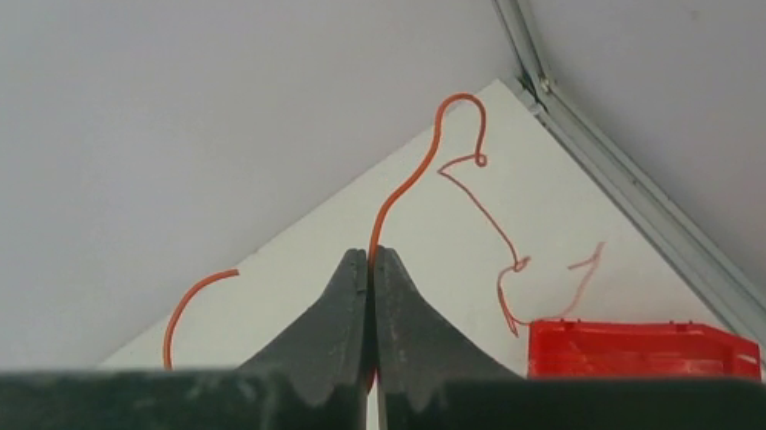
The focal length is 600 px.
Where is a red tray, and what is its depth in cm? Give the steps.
Location: (564, 348)
Endpoints: (529, 349), (759, 351)
Span in pixels = sqrt((759 - 529)^2 + (351 - 349)^2) = 230 px
Physical span: about 18.6 cm
Distance from the camera = focal length * physical span / span in pixels = 600 * 18.6 / 230 = 48.5 cm
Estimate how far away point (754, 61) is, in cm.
34.6
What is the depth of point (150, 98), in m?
0.607
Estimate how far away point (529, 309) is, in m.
0.633
